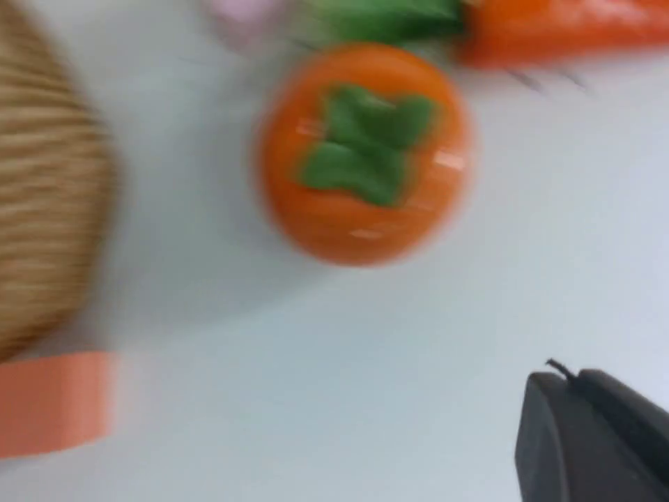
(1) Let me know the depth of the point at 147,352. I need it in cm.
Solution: 27.5 cm, roughly.
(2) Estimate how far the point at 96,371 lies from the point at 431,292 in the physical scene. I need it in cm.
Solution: About 14.7 cm.
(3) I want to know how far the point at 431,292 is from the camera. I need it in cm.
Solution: Looks like 27.9 cm.
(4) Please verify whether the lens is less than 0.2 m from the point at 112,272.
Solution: No.
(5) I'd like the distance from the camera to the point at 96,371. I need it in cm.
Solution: I'd say 26.1 cm.
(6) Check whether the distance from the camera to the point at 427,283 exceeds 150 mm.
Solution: Yes.
